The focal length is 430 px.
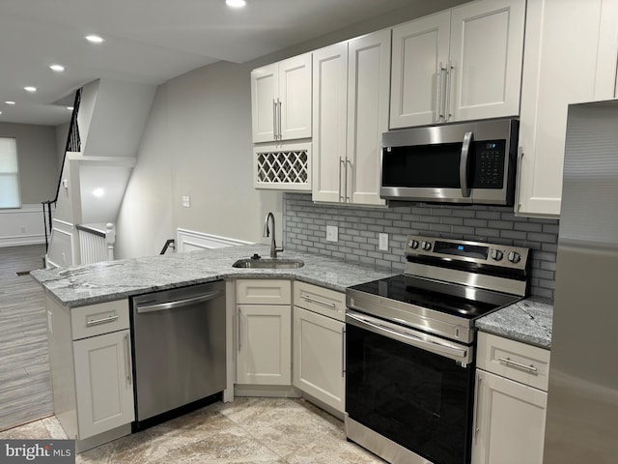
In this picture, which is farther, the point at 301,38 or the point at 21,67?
the point at 21,67

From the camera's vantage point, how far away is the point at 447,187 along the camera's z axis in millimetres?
2133

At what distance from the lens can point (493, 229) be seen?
2332 millimetres

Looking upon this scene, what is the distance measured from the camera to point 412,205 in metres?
2.52

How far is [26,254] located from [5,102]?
10.5 ft

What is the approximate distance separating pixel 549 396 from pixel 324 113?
1.99 m

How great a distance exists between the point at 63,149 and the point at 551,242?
997cm

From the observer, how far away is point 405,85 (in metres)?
2.32

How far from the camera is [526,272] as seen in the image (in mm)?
2145

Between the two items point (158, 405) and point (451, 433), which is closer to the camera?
point (451, 433)

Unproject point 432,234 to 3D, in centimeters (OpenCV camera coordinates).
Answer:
(75, 1, 262)

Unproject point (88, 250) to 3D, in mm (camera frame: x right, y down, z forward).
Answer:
(-2936, 251, 5746)

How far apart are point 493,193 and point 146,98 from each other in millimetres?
4515

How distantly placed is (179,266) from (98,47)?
2.10m

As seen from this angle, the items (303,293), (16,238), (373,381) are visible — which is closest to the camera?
(373,381)

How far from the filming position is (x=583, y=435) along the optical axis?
144 cm

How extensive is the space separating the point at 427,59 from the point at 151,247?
14.7 ft

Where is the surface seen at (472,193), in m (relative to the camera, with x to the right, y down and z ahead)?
(0.76, -0.18, 2.01)

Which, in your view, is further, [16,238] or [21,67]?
[16,238]

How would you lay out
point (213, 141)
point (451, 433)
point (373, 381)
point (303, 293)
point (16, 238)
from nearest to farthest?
point (451, 433) → point (373, 381) → point (303, 293) → point (213, 141) → point (16, 238)

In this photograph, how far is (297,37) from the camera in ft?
10.5

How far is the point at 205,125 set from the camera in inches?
174

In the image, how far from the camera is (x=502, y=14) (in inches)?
74.9
